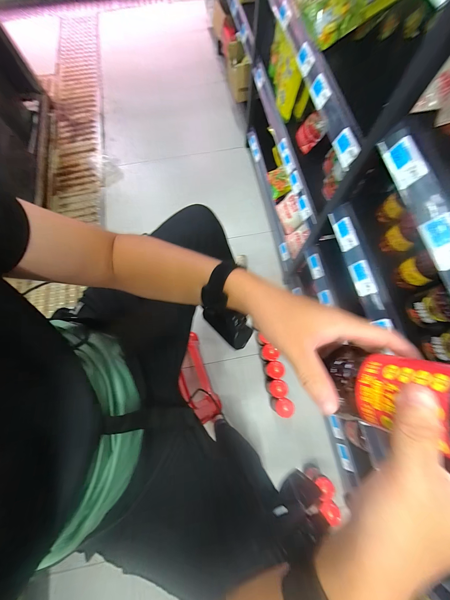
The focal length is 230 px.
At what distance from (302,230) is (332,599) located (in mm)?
958

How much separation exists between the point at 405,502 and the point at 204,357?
0.904 m

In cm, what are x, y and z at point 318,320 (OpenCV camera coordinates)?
(8.3, 1.8, 20.2)

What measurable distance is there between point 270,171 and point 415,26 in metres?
0.632

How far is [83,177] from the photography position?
4.483ft

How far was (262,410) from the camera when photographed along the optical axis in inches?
36.81

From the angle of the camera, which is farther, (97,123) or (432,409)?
(97,123)

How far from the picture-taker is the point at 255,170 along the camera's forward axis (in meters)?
1.279

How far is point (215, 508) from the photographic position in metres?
0.380

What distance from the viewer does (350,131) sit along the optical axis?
50.1 centimetres

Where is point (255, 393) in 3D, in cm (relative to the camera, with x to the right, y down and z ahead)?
(12.5, 38.6, 94.8)

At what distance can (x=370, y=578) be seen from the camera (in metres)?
0.140

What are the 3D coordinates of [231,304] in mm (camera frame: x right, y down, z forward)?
(7, 5, 253)

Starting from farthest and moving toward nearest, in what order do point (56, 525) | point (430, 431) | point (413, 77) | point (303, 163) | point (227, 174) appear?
point (227, 174) → point (303, 163) → point (413, 77) → point (56, 525) → point (430, 431)

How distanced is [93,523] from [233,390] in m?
0.647

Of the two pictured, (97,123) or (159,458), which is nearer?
(159,458)

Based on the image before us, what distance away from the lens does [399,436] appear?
140mm

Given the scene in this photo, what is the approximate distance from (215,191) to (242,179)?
17.4cm

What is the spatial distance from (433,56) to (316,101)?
0.330 meters

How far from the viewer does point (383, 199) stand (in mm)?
530

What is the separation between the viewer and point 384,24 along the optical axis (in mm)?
577

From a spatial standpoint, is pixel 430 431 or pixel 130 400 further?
pixel 130 400

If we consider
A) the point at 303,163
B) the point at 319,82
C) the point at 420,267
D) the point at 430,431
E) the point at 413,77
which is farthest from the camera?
the point at 303,163
